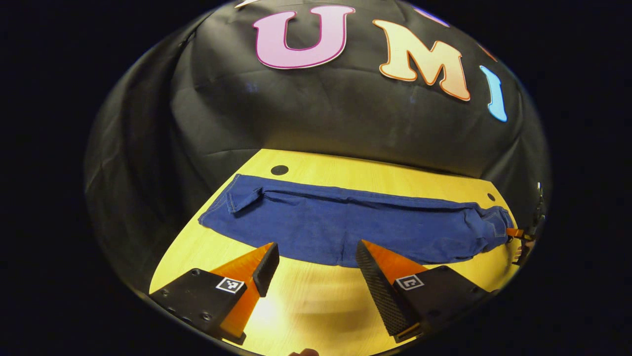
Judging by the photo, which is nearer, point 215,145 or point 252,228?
point 252,228

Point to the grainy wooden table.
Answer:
[305, 307]

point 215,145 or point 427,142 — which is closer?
point 427,142

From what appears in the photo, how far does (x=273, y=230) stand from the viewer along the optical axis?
318 mm

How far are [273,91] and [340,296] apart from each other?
603 mm

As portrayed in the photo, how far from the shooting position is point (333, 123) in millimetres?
456

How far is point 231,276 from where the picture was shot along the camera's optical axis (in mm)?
70

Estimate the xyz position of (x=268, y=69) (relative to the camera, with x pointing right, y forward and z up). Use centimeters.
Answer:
(-14.5, 35.3, 38.7)

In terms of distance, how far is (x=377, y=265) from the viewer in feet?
0.289

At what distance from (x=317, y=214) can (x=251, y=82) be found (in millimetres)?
504

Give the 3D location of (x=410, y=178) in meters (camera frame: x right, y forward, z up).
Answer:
(0.322, 0.470, 0.010)

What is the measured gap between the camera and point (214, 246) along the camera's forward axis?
0.270 meters

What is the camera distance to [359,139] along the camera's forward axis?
0.477 m

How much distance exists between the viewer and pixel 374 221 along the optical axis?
34.0 cm

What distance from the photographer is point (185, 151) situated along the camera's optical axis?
1.647 feet

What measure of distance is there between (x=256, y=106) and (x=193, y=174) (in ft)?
1.446

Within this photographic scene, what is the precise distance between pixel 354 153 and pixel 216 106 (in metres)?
0.573

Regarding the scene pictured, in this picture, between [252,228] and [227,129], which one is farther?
[227,129]
